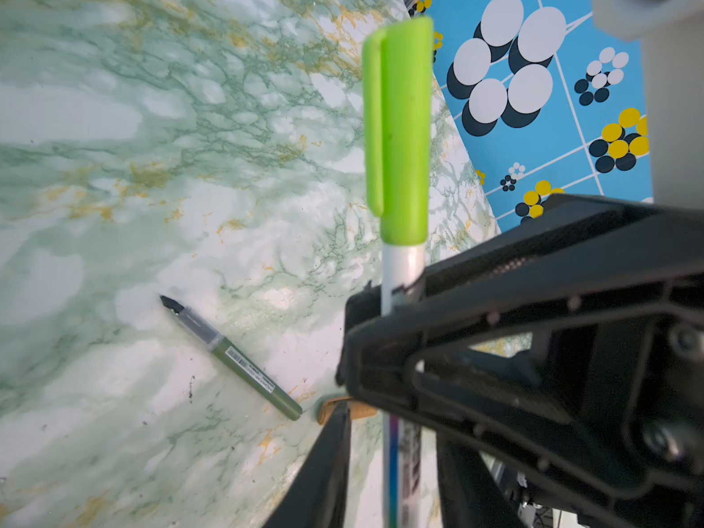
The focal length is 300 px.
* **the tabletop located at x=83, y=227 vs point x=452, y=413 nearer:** point x=452, y=413
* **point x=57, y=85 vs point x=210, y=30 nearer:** point x=57, y=85
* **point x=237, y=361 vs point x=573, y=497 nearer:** point x=573, y=497
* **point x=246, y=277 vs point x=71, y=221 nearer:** point x=71, y=221
